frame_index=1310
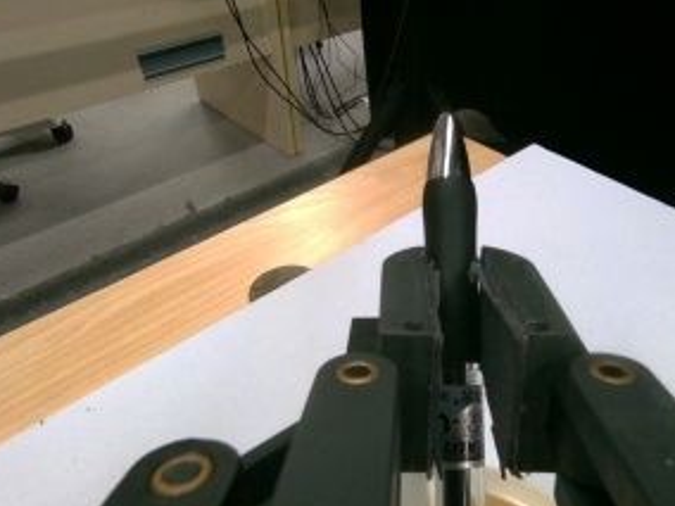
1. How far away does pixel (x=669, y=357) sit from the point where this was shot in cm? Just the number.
26.2
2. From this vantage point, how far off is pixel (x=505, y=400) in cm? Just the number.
7.7
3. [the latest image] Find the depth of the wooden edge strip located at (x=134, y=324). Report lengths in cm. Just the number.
33.8
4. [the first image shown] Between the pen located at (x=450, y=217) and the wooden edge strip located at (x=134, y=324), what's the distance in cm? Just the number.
29.1
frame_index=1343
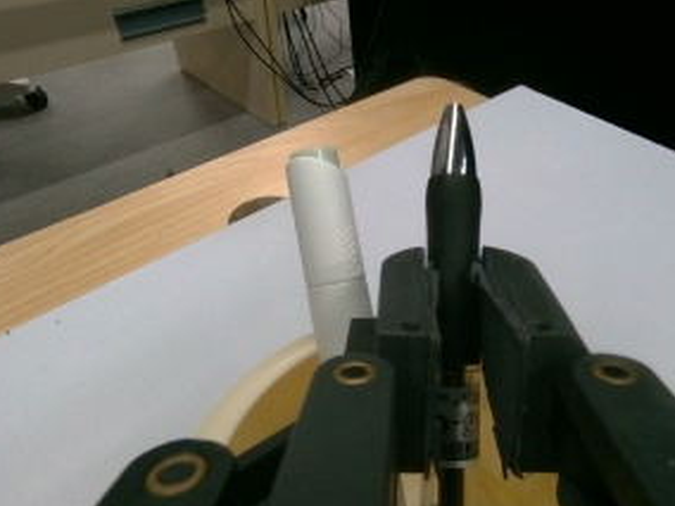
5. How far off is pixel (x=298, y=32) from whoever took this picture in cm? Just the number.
162.7
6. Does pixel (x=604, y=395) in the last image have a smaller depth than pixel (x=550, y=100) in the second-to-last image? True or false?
True
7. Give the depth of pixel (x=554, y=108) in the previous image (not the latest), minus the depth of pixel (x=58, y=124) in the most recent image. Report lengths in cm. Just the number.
-74.3
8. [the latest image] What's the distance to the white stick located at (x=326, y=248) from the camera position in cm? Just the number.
9.7
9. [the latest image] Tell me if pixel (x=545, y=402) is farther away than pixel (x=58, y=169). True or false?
False
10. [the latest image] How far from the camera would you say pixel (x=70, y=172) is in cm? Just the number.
152.3
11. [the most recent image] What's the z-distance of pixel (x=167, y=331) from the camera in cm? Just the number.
25.0
